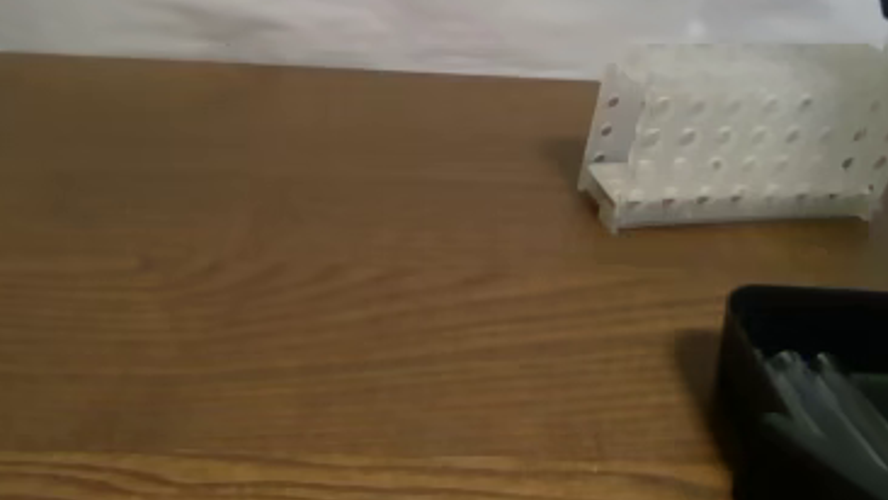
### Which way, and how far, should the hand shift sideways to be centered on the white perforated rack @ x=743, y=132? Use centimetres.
21.3 cm to the right to line up with the white perforated rack @ x=743, y=132.

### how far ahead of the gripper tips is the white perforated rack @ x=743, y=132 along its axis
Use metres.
0.340 m along the approach axis.

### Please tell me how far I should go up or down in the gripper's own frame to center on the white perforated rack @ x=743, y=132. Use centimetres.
The up/down offset of the white perforated rack @ x=743, y=132 from the tool axis, in the gripper's own frame, is 10.0 cm down.

